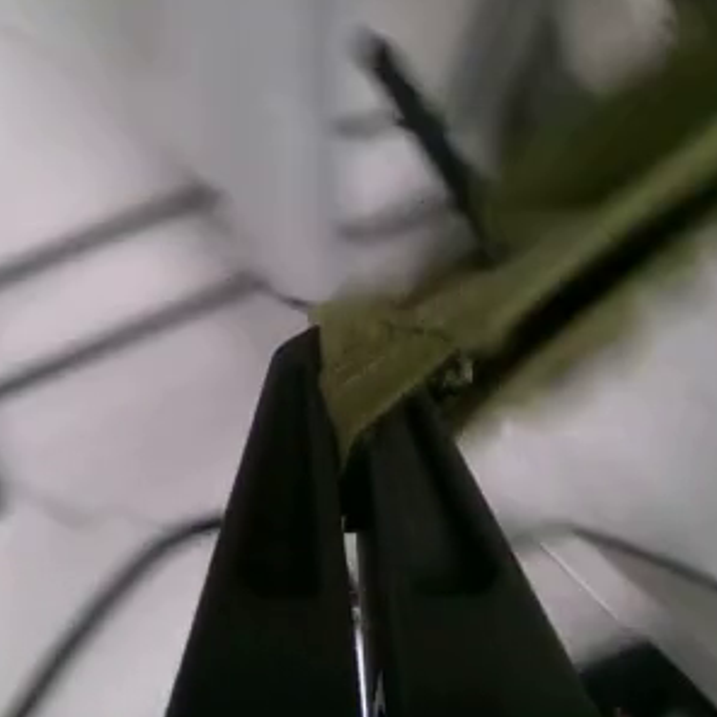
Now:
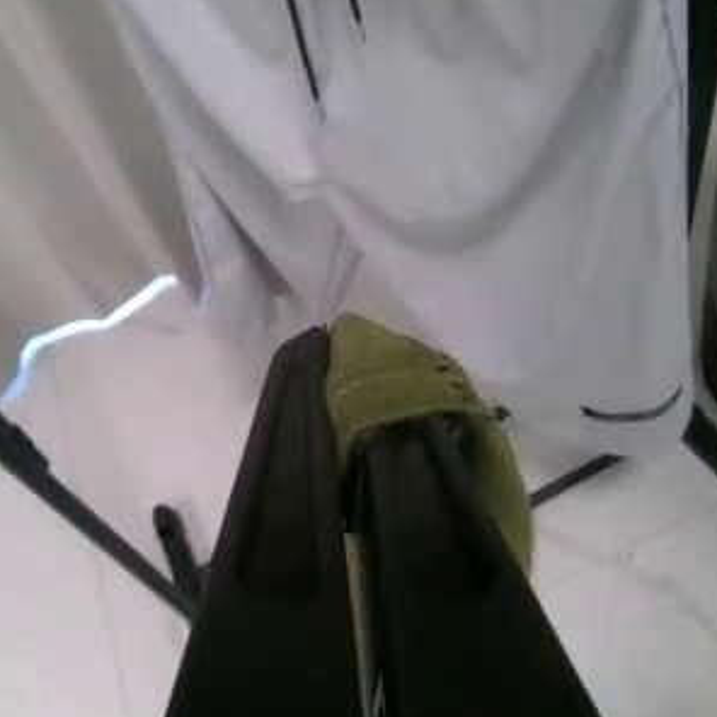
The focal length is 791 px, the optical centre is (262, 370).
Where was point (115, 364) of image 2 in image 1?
out of view
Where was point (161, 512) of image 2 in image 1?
out of view
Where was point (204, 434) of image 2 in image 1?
out of view
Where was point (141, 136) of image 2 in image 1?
out of view
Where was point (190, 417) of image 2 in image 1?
out of view
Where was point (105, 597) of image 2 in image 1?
out of view
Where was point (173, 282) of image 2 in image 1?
out of view
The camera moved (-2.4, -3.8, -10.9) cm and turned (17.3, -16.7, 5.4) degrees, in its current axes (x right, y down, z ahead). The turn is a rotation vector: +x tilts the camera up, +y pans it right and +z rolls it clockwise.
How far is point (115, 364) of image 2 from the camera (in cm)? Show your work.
In image 1: out of view, so can't triangulate
Depth by eye ≈ 144.6 cm
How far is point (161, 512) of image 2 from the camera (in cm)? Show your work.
In image 1: out of view, so can't triangulate
Depth by eye ≈ 119.6 cm
